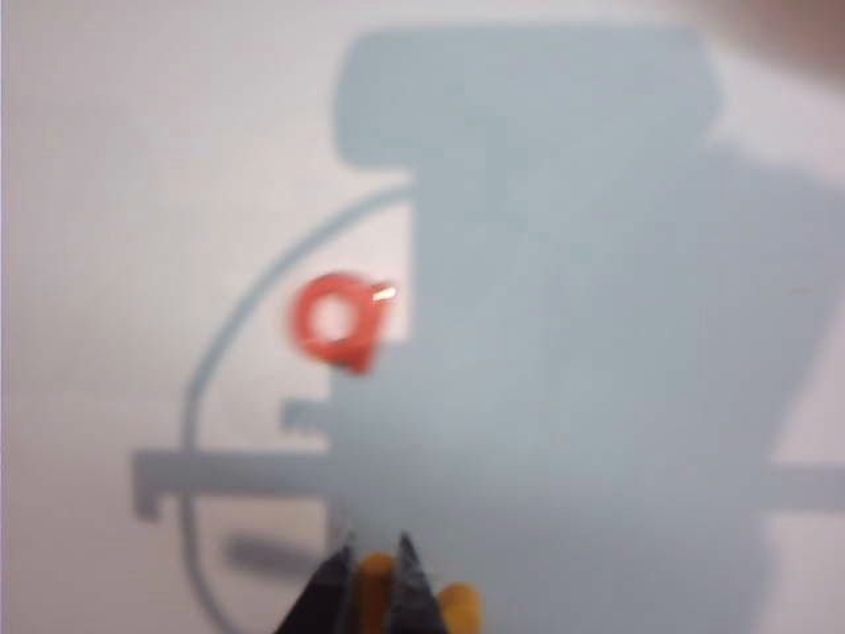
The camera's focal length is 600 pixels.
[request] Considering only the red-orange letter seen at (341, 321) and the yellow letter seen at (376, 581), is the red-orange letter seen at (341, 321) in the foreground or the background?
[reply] the background
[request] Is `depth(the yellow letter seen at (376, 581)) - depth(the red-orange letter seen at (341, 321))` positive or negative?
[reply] negative
